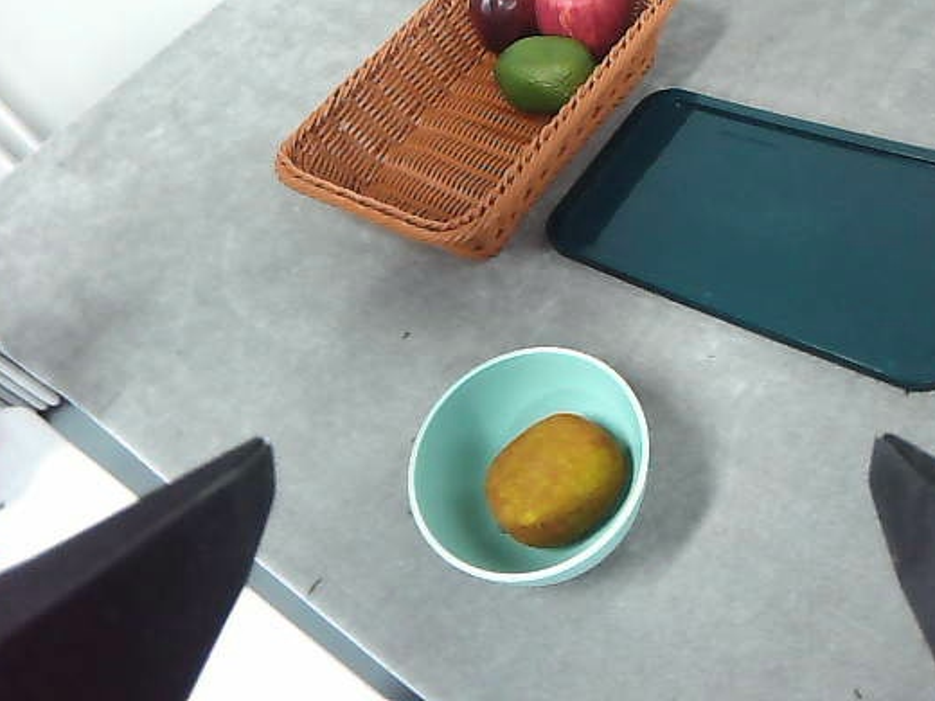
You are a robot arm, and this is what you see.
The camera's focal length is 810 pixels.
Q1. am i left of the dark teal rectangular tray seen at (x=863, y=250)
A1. Yes.

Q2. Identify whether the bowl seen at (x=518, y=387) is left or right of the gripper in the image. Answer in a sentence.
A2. Aligning the TCP with the bowl seen at (x=518, y=387) requires a shift to the left.

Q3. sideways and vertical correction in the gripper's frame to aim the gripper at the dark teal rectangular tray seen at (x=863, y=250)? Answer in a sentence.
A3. The sideways and vertical offset from the gripper's axis to the dark teal rectangular tray seen at (x=863, y=250) is 6.7 inches to the right and 3.6 inches down.

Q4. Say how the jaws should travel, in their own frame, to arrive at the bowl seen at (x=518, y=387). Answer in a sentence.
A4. The hand-frame displacement from the fingertips to the bowl seen at (x=518, y=387) is 1.2 inches to the left, 6.2 inches down and 11.8 inches forward.

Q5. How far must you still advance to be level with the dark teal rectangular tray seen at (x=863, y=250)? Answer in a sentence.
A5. To be level with the dark teal rectangular tray seen at (x=863, y=250), the gripper must still advance 13.5 inches.

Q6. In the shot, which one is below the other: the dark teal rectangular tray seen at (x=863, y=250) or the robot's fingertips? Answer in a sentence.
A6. The robot's fingertips appear below the dark teal rectangular tray seen at (x=863, y=250) in the shot.

